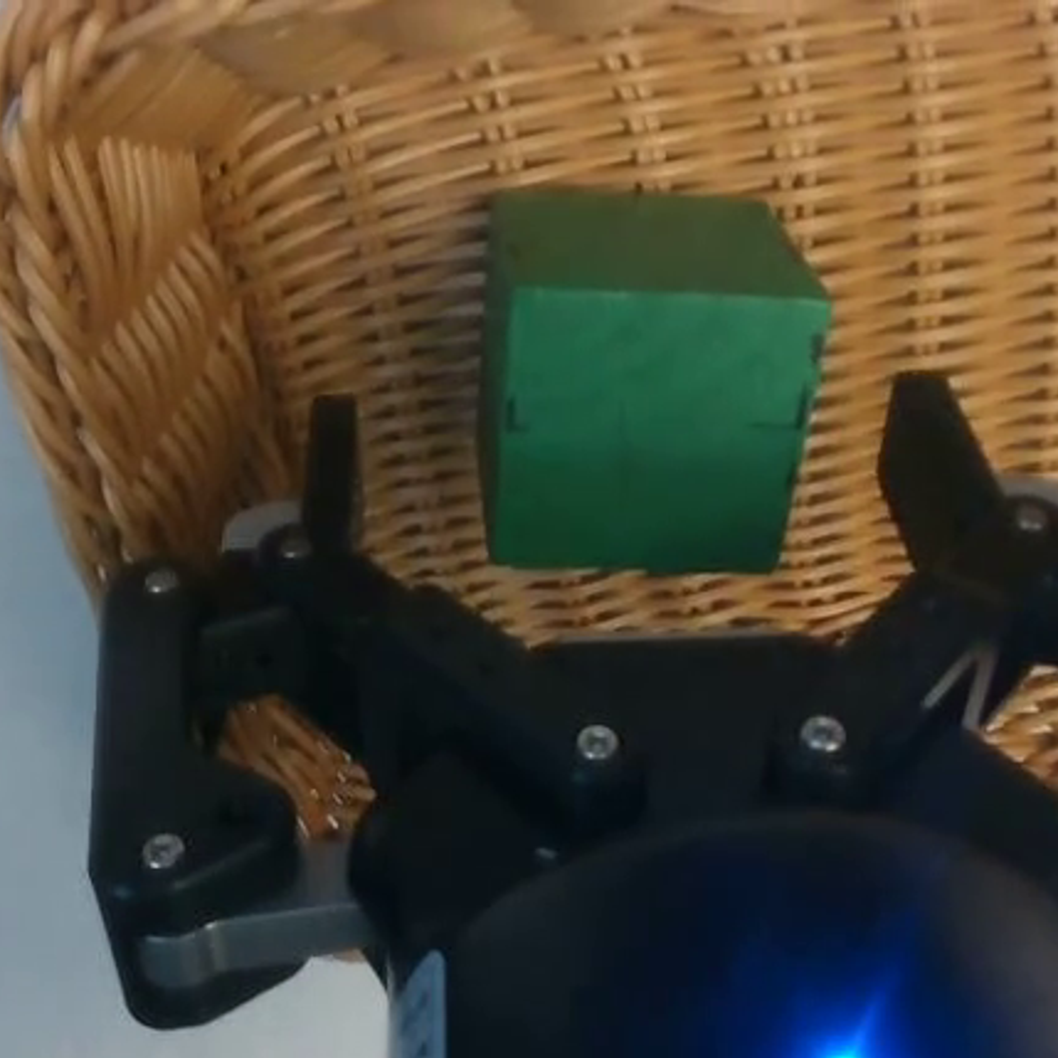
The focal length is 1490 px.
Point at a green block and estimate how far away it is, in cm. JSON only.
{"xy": [654, 334], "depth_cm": 22.7}
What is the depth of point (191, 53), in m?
0.221
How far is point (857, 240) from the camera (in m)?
0.276
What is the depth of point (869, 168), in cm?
26.9
